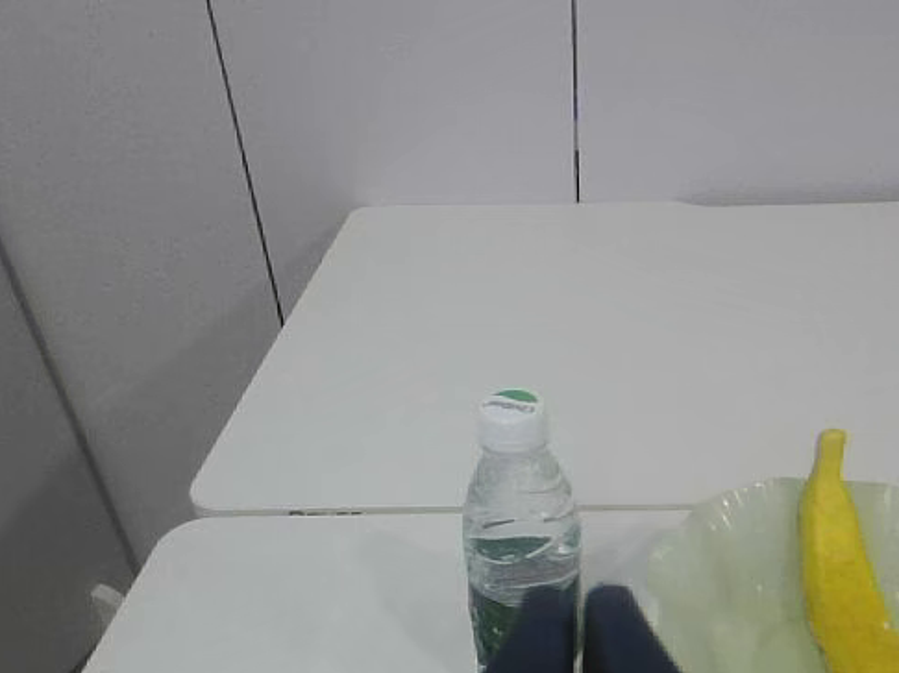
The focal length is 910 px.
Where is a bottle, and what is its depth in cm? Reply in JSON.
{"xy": [518, 507], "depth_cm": 42.4}
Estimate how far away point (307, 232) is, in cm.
114.3
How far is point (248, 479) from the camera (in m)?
0.669
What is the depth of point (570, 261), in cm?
97.4
